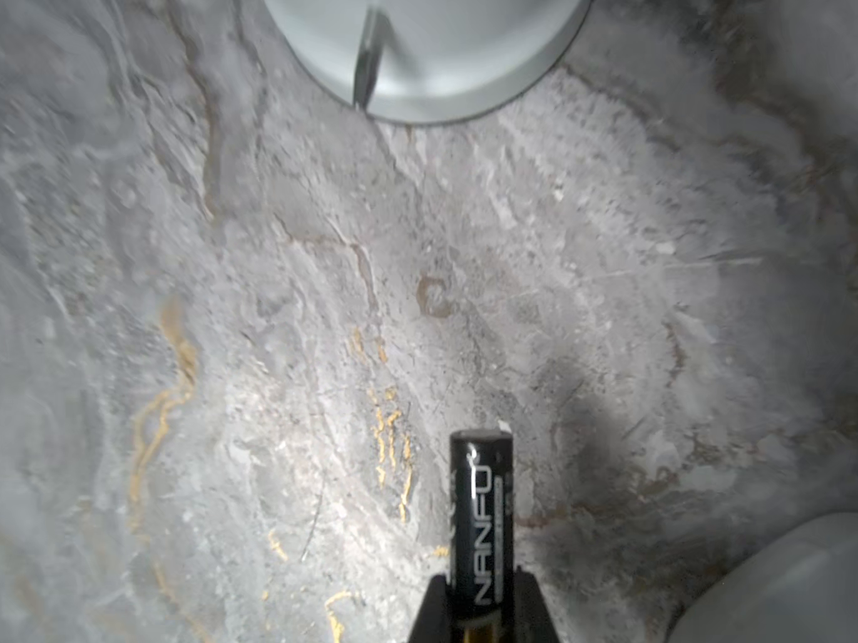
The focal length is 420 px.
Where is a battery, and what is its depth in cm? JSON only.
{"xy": [478, 574], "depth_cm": 8.1}
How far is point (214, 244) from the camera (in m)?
0.146
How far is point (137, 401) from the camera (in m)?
0.144
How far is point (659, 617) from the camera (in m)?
0.130
